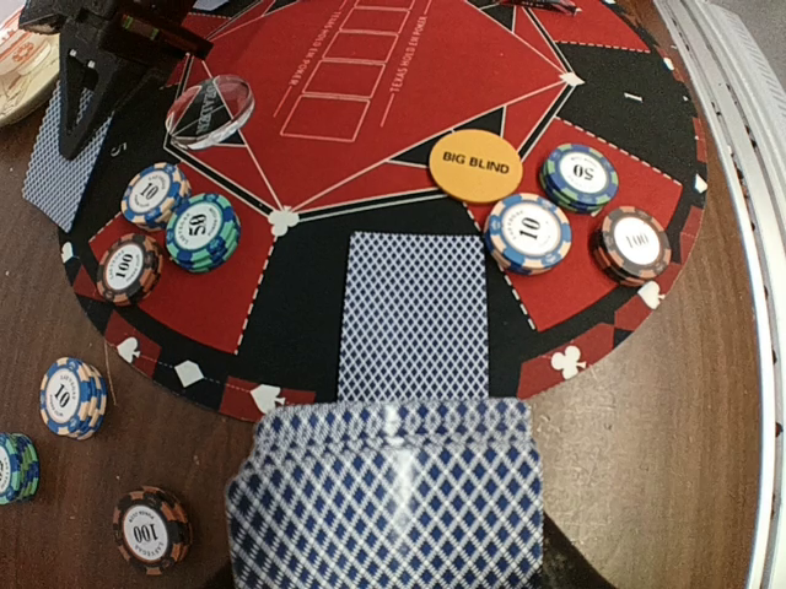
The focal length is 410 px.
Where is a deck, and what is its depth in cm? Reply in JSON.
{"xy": [393, 503], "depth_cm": 6.3}
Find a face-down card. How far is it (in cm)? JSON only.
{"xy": [414, 313], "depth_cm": 17.9}
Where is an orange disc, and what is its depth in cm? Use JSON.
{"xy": [475, 161], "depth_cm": 20.3}
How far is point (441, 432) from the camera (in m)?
0.07
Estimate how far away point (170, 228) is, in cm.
18.9
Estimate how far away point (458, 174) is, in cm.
20.0
